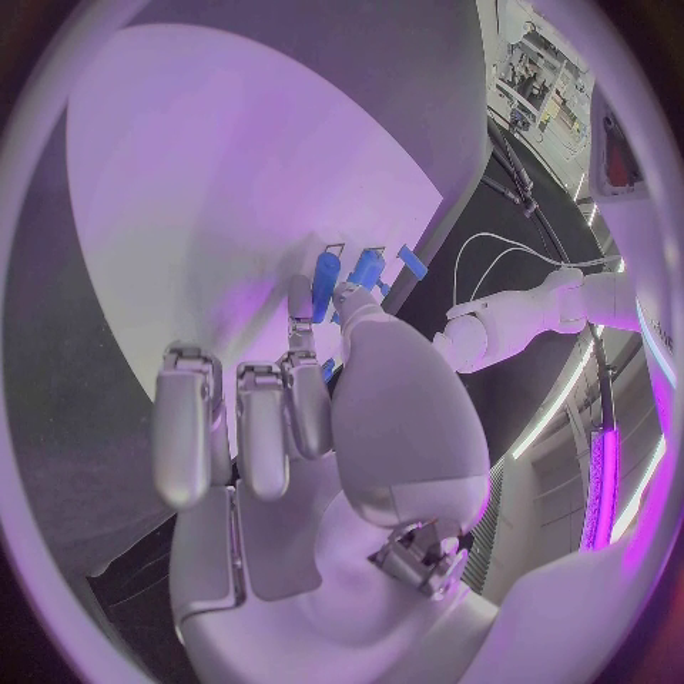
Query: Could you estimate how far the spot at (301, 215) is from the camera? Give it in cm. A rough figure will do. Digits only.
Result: 9
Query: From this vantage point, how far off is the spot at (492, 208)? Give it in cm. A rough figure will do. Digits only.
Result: 47
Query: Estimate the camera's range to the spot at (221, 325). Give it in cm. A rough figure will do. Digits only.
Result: 10
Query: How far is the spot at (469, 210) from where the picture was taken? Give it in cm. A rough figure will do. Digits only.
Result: 51
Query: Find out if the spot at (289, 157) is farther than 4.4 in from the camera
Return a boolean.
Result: False
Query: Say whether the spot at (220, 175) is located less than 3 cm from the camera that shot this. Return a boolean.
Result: False
